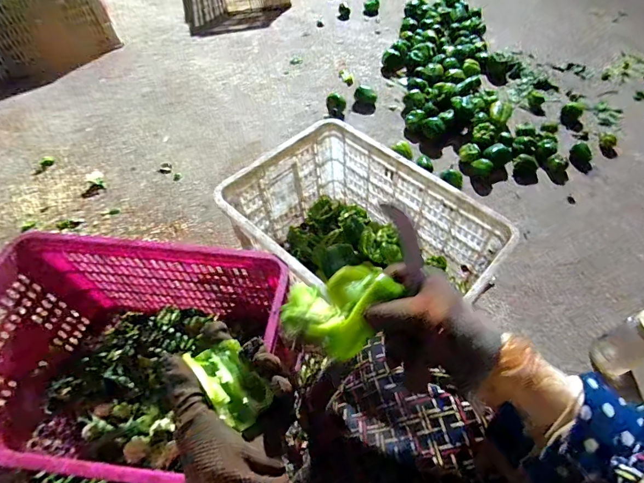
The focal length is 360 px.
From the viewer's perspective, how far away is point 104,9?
174.9 centimetres

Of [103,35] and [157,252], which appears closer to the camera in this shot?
[157,252]

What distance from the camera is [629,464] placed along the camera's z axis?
0.221 metres

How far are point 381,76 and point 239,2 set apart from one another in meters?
0.954

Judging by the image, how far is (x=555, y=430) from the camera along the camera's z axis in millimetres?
268

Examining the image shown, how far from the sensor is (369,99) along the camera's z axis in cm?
136.8

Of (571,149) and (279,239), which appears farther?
(571,149)

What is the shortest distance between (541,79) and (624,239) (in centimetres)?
84.0

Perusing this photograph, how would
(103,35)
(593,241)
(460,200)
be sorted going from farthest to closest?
(103,35)
(593,241)
(460,200)

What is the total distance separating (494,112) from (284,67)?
0.911m

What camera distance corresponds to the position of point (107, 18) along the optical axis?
69.36 inches

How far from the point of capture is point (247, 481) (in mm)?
271

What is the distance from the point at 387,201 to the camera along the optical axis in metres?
0.930

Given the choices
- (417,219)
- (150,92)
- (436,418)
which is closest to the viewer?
(436,418)

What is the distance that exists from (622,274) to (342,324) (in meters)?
1.024

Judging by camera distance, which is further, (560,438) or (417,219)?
(417,219)

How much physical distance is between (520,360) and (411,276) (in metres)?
0.112

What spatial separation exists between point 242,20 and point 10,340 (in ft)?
5.908

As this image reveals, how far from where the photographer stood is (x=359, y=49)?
1.707 m

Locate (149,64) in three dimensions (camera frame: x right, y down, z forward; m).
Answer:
(-0.719, -0.747, 1.616)

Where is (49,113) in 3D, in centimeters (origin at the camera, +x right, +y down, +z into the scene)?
(-99.6, -47.1, 145.2)

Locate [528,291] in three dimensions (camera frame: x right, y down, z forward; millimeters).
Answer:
(552, 132, 919)

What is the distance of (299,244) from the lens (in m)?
1.005
